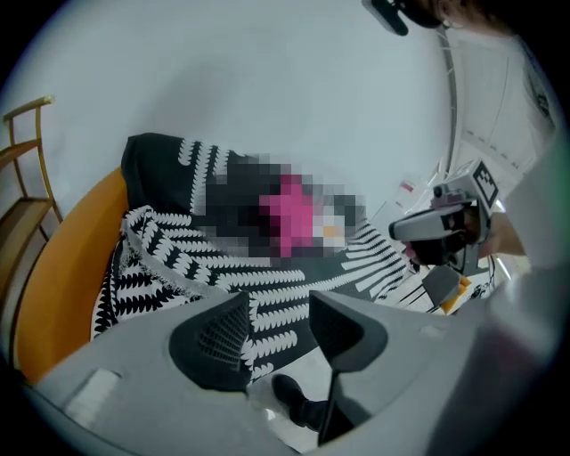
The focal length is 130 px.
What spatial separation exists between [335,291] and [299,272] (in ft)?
0.620

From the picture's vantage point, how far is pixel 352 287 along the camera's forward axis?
0.605 m

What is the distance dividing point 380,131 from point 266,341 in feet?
4.268

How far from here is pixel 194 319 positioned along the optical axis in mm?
64

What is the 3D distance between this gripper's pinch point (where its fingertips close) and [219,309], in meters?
0.061

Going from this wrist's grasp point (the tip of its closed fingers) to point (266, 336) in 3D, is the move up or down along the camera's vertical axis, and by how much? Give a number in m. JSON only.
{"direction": "down", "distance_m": 0.239}

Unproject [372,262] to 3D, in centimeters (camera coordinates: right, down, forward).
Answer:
(66.3, 26.8, 88.6)

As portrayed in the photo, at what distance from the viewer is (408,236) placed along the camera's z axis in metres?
0.148

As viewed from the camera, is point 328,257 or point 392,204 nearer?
point 328,257

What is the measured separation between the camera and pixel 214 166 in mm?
452

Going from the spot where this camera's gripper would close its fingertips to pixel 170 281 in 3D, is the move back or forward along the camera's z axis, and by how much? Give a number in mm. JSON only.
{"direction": "forward", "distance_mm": 154}

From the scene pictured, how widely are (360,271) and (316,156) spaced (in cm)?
72.1

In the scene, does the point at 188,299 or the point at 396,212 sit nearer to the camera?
the point at 188,299

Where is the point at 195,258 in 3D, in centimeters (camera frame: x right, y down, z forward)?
(-27.6, 10.0, 36.9)

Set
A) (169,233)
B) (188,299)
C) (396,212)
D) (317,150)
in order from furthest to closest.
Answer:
(396,212)
(317,150)
(169,233)
(188,299)

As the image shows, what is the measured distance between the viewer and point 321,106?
0.500 metres

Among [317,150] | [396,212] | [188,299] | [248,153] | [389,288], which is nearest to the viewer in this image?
[188,299]

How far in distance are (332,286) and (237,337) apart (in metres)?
0.554

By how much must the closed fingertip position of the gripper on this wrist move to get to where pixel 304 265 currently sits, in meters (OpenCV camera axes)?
(0.079, 0.119, 0.460)

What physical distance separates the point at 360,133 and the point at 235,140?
741 mm

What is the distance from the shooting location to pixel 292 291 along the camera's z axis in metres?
0.440

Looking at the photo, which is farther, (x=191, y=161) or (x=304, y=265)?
(x=304, y=265)

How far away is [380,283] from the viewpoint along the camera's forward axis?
745mm

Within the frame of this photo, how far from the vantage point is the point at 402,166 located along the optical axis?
112.3 cm

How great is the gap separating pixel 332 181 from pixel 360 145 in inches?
12.22

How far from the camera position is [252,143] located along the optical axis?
1.678ft

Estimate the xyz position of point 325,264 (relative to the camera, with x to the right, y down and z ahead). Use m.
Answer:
(0.209, 0.190, 0.652)
